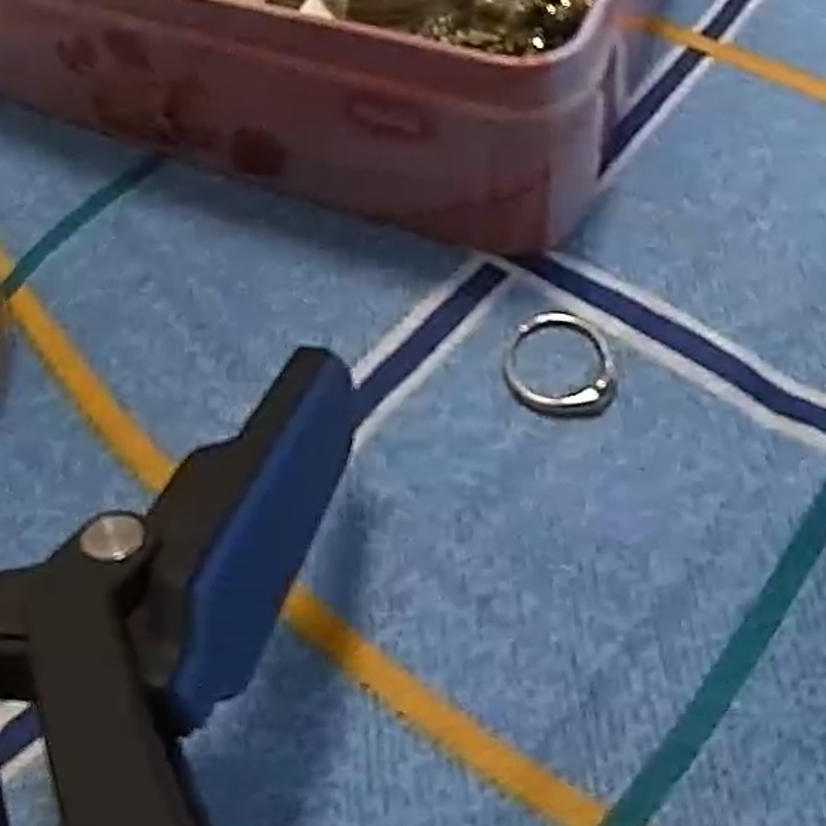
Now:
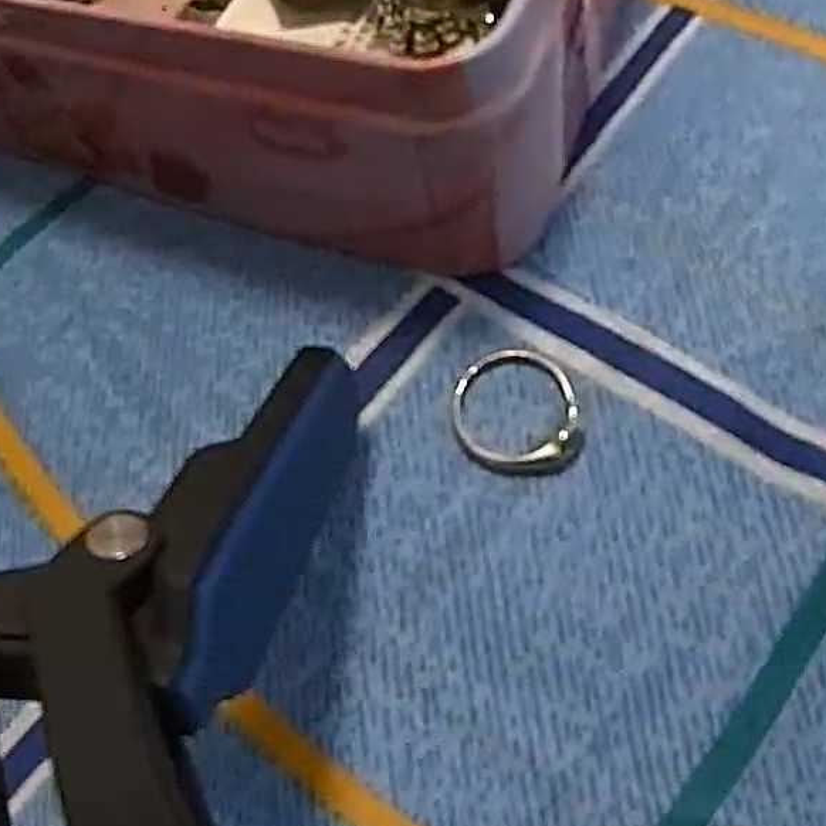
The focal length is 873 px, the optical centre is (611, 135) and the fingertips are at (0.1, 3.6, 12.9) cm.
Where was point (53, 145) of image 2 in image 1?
[131, 120]
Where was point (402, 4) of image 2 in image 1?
[459, 26]
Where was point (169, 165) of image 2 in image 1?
[251, 141]
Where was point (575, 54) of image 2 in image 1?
[611, 78]
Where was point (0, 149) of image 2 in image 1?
[72, 122]
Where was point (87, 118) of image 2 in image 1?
[176, 93]
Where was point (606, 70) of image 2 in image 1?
[632, 95]
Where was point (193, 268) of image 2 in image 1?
[266, 236]
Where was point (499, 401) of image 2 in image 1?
[544, 356]
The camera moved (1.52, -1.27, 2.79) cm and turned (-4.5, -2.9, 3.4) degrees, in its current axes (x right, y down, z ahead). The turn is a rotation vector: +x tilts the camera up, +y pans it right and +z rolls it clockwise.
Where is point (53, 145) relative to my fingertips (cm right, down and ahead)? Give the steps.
Match in image 1: (131, 120)
Lens distortion: too large to triangulate
Estimated depth ≈ 15.1 cm
Right of the camera ≈ -11.4 cm
Down from the camera ≈ 0.2 cm
From the fingertips = (right, down, depth) - fingertips = (-11.4, 0.2, 15.1) - (0.1, 3.6, 12.9) = (-11.5, -3.4, 2.2) cm
Between the fingers? no
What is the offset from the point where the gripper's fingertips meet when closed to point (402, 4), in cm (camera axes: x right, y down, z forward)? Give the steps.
Match in image 1: (459, 26)
Lens distortion: small
With the camera's turn undone = (459, 26) rotated by (4.5, 2.9, -3.4) degrees = (494, -35)
Disparity in x = 494 - 402 = 92 px
Pixels from centre = 494 - 611 = -117 px
Depth = (focal length · move right - pixels from centre · move ahead) / disparity = (873 · 1.52 - (-117) · 2.79) / 92 = (1326.96 - (-326.43)) / 92 = 1653.39 / 92 = 18.0 cm
Right of the camera = (x - centre x) · depth / focal length = (402 - 611) · 18.0 / 873 = -4.3 cm
Down from the camera = (y - centre y) · depth / focal length = (4 - 135) · 18.0 / 873 = -2.7 cm
From the fingertips = (right, down, depth) - fingertips = (-4.3, -2.7, 18.0) - (0.1, 3.6, 12.9) = (-4.4, -6.3, 5.1) cm
Between the fingers? no
